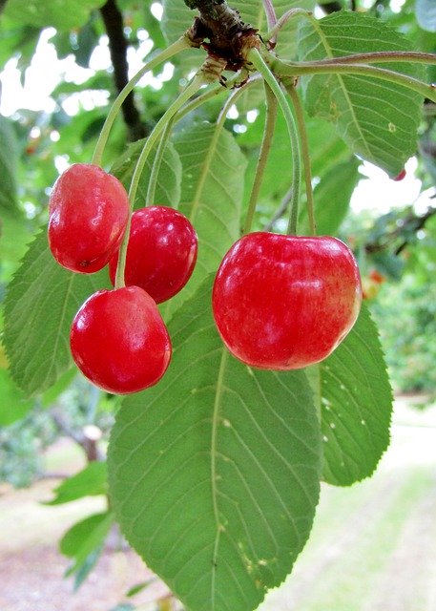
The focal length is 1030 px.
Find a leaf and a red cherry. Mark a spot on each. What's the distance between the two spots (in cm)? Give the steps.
Leaf: at (210, 194), depth ≈ 22.9 cm
Red cherry: at (286, 299), depth ≈ 15.4 cm
Difference across the image ≈ 2.7 cm
Depth difference = 22.9 − 15.4 = 7.5 cm
Distance = √(difference across the image² + depth difference²) = √(2.7² + 7.5²) = 8.0 cm
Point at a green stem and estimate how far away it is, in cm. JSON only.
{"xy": [142, 161], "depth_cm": 16.7}
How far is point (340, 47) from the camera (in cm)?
19.9
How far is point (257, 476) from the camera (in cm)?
20.1
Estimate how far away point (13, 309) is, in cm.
20.3
